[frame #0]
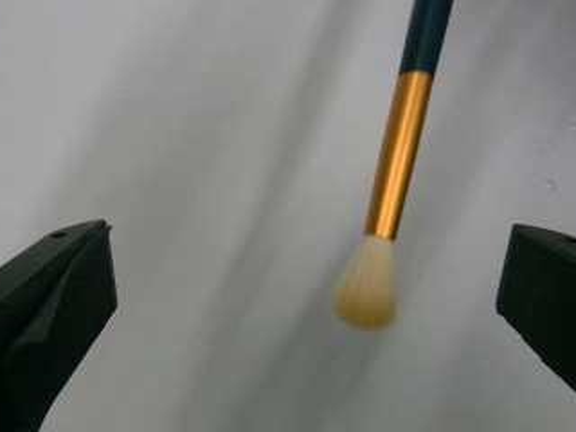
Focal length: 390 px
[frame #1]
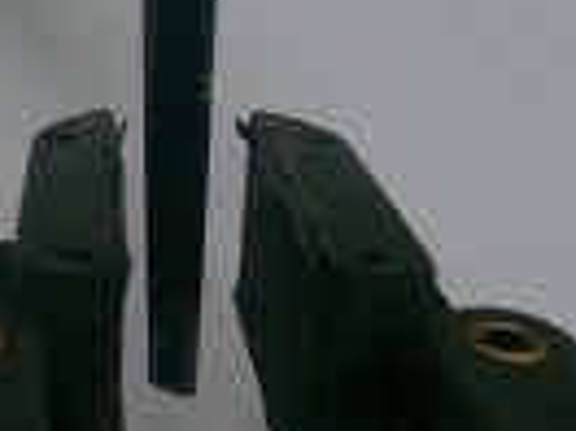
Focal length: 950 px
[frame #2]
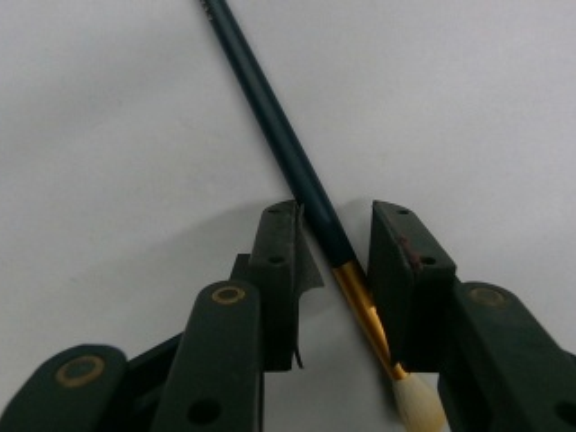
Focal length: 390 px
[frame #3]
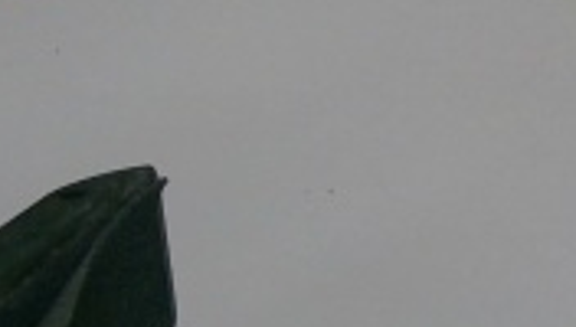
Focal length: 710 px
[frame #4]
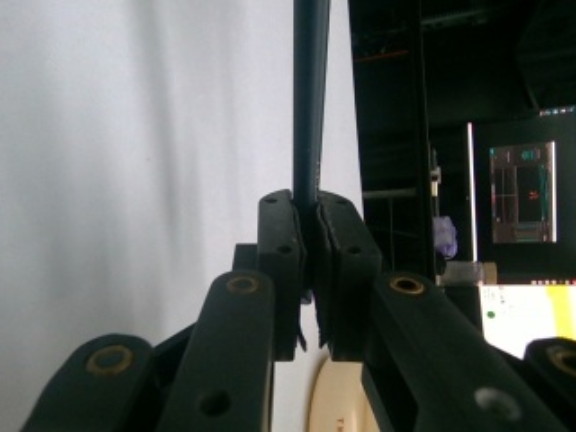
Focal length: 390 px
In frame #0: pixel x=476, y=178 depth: 0.150 m
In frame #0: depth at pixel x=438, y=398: 0.152 m
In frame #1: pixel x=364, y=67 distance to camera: 0.194 m
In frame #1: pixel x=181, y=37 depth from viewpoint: 0.076 m
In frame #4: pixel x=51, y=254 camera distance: 0.085 m
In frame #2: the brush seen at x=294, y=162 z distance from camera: 0.107 m
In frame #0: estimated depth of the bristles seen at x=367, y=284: 0.152 m
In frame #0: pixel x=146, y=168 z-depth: 0.152 m
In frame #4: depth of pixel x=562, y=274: 1.505 m
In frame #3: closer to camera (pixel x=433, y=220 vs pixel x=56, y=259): pixel x=56, y=259
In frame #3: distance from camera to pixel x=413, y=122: 0.278 m
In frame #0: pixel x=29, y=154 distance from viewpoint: 0.153 m
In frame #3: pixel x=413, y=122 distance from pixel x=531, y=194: 0.059 m
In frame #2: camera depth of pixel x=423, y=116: 0.108 m
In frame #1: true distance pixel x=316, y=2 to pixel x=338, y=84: 0.024 m
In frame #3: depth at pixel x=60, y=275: 0.073 m
